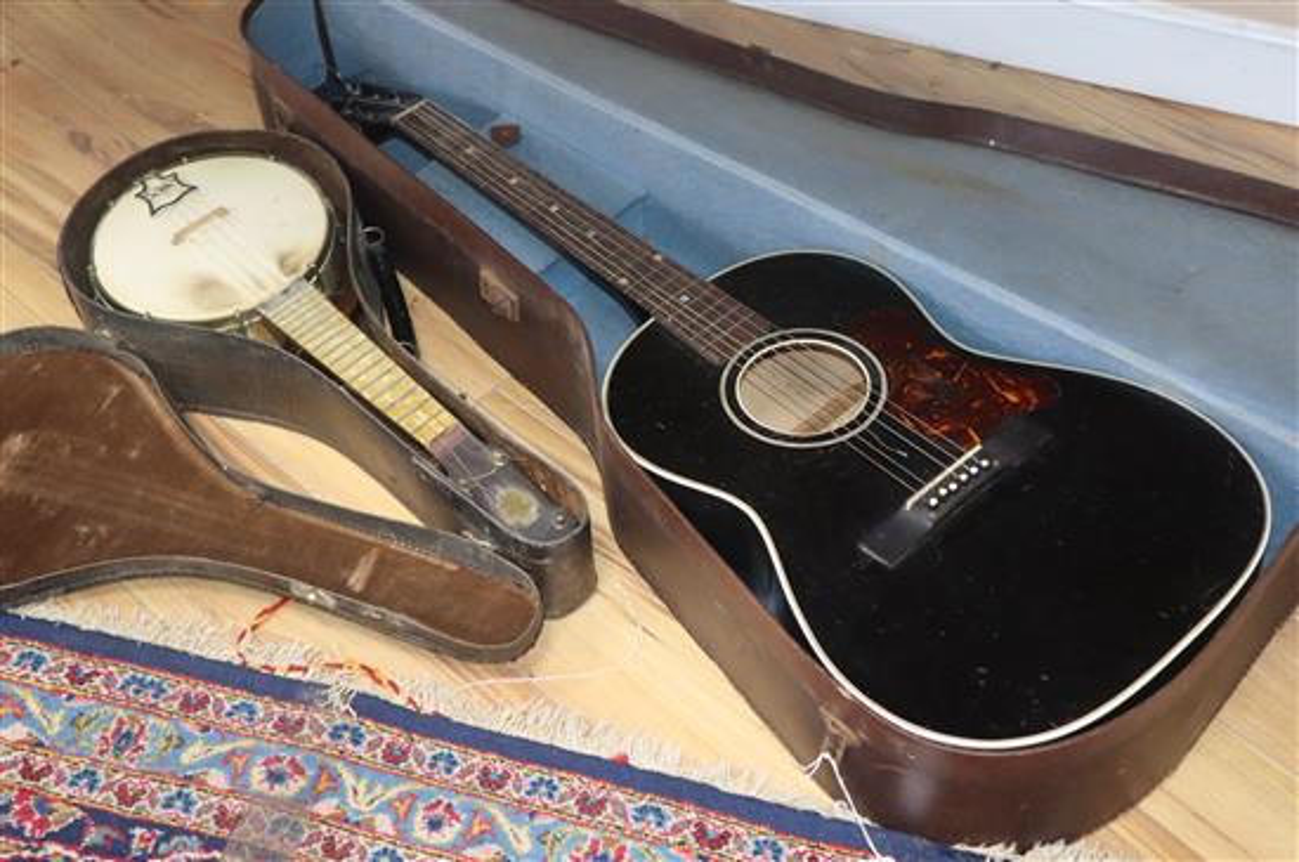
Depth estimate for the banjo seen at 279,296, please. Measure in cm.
Roughly 178.5 centimeters from the viewpoint.

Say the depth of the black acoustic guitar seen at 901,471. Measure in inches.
About 62.1 inches.

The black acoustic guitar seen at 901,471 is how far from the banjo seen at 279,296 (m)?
They're about 0.594 meters apart.

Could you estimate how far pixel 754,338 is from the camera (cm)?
I'd say 168.0 centimeters.

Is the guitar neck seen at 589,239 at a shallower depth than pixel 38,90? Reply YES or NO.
YES

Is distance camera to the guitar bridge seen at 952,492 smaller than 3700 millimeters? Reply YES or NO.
YES

